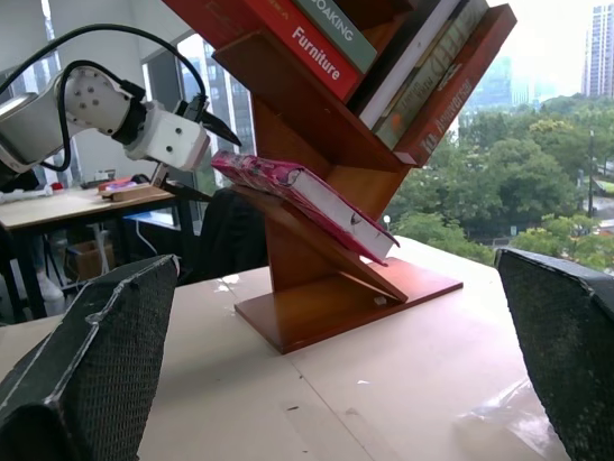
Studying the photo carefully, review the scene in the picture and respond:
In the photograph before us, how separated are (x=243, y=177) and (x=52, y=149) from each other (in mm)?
199

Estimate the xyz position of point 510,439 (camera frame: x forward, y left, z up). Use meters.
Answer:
(0.351, -0.159, -0.163)

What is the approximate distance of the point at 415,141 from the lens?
51.3 cm

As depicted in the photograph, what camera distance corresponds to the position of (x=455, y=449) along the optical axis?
34.9 centimetres

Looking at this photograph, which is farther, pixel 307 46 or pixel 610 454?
pixel 307 46

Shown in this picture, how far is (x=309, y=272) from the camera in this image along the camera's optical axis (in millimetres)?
703

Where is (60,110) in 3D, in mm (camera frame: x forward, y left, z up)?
(391, 226, 110)

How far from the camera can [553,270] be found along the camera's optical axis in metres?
0.08

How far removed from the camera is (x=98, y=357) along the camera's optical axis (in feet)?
0.21

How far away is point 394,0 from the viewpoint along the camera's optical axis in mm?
517

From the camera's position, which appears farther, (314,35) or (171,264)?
(314,35)

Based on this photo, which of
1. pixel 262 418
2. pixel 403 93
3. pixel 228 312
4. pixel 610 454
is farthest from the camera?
pixel 228 312

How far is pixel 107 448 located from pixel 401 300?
54.4cm

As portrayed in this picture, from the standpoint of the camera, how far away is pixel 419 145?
0.52m

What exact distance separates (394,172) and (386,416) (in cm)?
29.2

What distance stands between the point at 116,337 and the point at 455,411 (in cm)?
38.4

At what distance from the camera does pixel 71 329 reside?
0.217 feet

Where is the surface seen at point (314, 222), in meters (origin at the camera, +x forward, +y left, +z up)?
(0.502, -0.009, 0.009)

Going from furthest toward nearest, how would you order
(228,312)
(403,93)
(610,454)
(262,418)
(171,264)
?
(228,312) > (403,93) > (262,418) > (171,264) > (610,454)

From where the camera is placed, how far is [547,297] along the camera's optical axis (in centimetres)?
8.3

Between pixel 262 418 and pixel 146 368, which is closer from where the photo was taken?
pixel 146 368

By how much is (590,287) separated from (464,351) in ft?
1.44

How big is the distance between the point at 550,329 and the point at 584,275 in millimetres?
12
